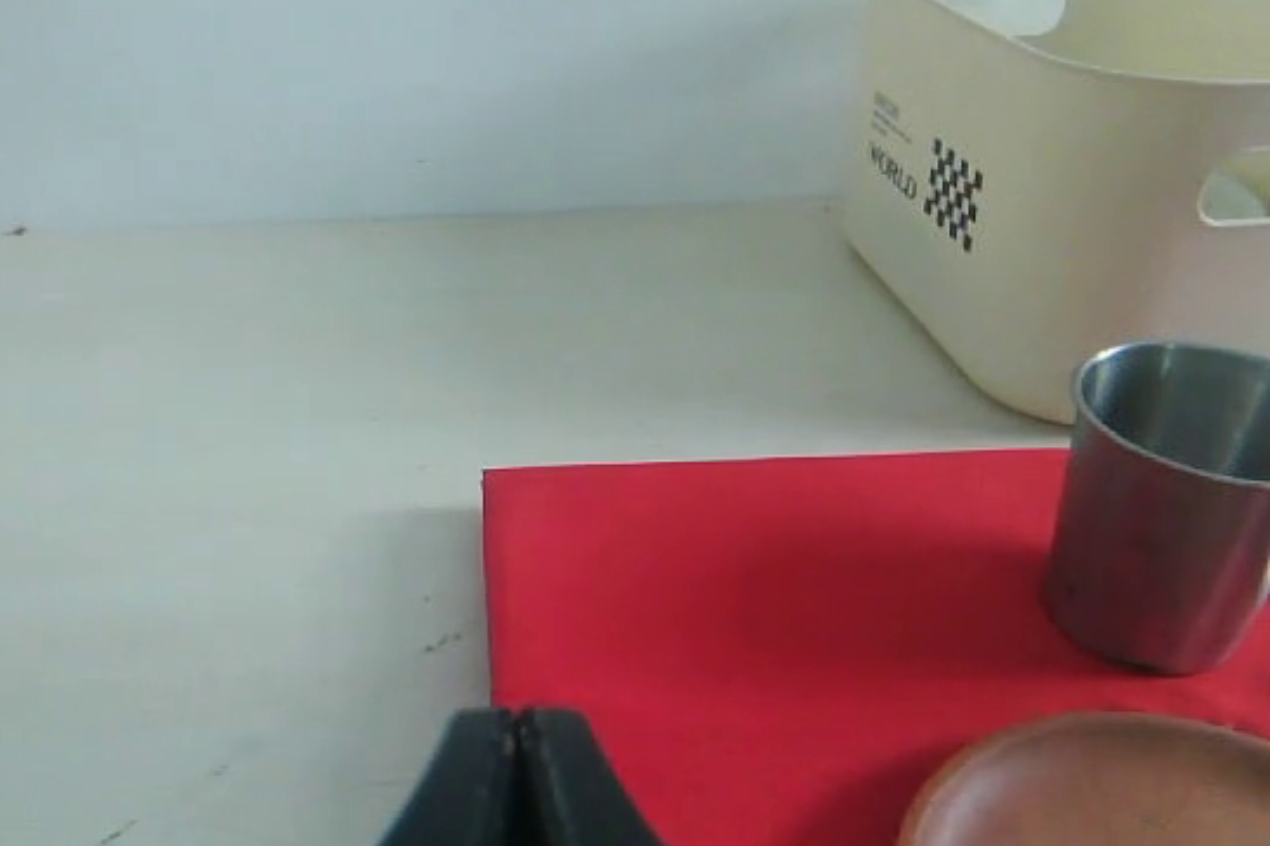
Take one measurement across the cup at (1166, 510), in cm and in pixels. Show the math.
Physical size ≈ 9.7 cm
Edge pixels: (1145, 668), (1190, 344)
Size in pixels = √((1190 − 1145)² + (668 − 344)²) = 327 px
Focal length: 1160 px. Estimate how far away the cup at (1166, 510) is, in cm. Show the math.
Distance = focal length × physical size ÷ size in pixels = 1160 × 9.7 ÷ 327 = 34.4 cm
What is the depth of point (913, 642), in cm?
36.1
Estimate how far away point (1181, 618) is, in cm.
33.1
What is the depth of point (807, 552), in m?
0.393
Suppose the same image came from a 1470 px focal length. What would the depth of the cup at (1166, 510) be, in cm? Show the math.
Distance = focal length × physical size ÷ size in pixels = 1470 × 9.7 ÷ 327 = 43.6 cm
